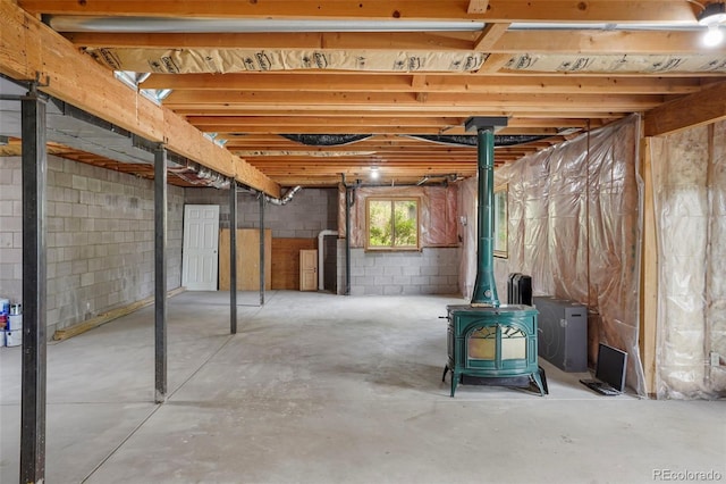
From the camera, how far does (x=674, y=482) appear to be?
225 centimetres

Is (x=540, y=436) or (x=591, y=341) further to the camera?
(x=591, y=341)

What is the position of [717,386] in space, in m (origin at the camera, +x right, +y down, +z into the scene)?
(2.82, 1.15, 3.38)

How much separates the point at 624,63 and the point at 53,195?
6043 mm

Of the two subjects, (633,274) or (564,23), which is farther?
(633,274)

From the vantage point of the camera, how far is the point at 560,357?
13.4 feet

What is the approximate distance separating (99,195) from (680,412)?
23.6 feet

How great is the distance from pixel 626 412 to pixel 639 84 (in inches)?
91.1

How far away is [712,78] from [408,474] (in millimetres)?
3145

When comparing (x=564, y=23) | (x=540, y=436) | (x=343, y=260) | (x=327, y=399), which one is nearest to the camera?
(x=564, y=23)

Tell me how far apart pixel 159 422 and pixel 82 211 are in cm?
412

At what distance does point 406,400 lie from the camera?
3352mm

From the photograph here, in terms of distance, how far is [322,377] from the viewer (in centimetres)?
386

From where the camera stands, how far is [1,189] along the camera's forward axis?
4980 millimetres

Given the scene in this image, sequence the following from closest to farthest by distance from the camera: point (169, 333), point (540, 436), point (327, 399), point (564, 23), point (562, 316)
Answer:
point (564, 23) < point (540, 436) < point (327, 399) < point (562, 316) < point (169, 333)

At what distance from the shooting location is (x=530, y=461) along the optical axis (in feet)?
7.99

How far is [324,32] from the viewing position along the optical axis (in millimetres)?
2148

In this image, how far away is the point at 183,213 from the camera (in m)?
9.20

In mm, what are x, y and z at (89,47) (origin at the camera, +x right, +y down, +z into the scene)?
(-1398, -993, 2166)

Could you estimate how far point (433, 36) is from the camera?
7.20 ft

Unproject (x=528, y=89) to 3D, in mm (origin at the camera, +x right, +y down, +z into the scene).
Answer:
(1104, -1021, 2840)

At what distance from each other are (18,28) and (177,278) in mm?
7717
